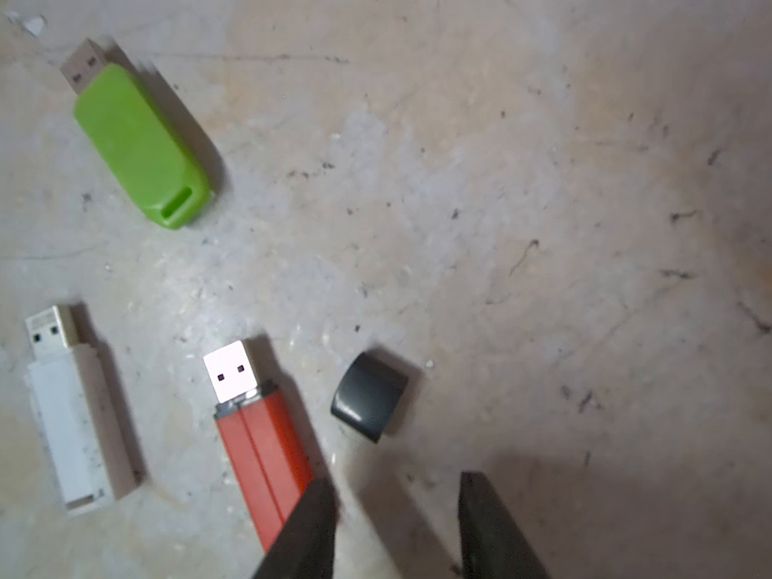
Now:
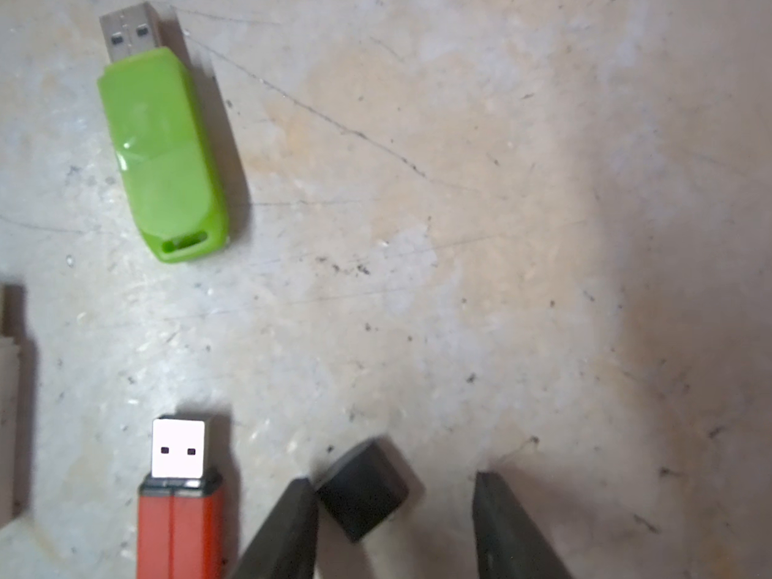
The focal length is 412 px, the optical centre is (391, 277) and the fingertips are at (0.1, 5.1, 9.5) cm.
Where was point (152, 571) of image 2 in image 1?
[250, 476]
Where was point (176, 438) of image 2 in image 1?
[226, 363]
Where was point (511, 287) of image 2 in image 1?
[460, 118]
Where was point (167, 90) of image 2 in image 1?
[122, 93]
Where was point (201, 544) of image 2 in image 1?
[276, 436]
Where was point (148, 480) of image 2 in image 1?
[218, 407]
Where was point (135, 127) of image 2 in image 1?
[109, 132]
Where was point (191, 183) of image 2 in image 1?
[165, 154]
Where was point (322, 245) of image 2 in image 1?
[288, 162]
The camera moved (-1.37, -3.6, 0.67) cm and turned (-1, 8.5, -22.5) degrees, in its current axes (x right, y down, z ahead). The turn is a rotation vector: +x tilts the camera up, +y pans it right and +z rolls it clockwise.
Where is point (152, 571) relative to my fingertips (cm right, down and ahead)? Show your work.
Same point in image 1: (250, 476)
Lens distortion: small
With the camera's turn undone = (250, 476) rotated by (1, -8.5, 22.5) degrees = (109, 396)
Disparity in y = 396 - 571 = -175 px
Pixels from centre = 396 - 277 = 119 px
Depth = (focal length * move down - pixels from centre * move ahead) / disparity = (412 * (-3.6) - 119 * 0.67) / (-175) = (-1483.2 - 79.73) / (-175) = -1562.93 / (-175) = 8.9 cm
Right of the camera ≈ -5.2 cm
Down from the camera ≈ 6.0 cm
Offset = (right, down, depth) - fingertips = (-5.2, 6.0, 8.9) - (0.1, 5.1, 9.5) = (-5.3, 0.9, -0.6) cm
Between the fingers? no
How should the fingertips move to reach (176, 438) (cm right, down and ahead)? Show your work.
Same point in image 1: (226, 363)
Lens distortion: small
With the camera's turn undone = (226, 363) rotated by (1, -8.5, 22.5) degrees = (131, 275)
Disparity in y = 275 - 438 = -163 px
Pixels from centre = 275 - 277 = -2 px
Depth = (focal length * move down - pixels from centre * move ahead) / disparity = (412 * (-3.6) - (-2) * 0.67) / (-163) = (-1483.2 - (-1.34)) / (-163) = -1481.86 / (-163) = 9.1 cm
Right of the camera ≈ -4.8 cm
Down from the camera ≈ 3.3 cm
Offset = (right, down, depth) - fingertips = (-4.8, 3.3, 9.1) - (0.1, 5.1, 9.5) = (-4.9, -1.8, -0.4) cm
Between the fingers? maybe
